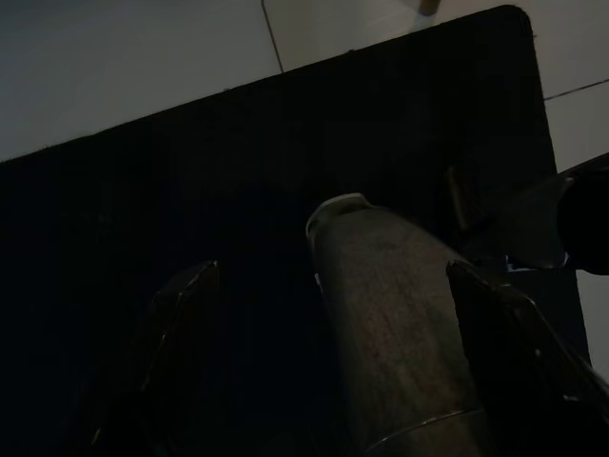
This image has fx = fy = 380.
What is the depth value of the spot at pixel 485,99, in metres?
Roughly 0.561 metres.
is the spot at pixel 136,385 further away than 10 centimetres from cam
No.
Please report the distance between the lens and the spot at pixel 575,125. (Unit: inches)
Roughly 22.8 inches.
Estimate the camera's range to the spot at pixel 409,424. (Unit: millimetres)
Roughly 91 millimetres.
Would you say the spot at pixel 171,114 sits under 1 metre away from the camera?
Yes.
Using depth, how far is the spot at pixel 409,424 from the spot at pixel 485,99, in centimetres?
Roughly 58.1 centimetres.
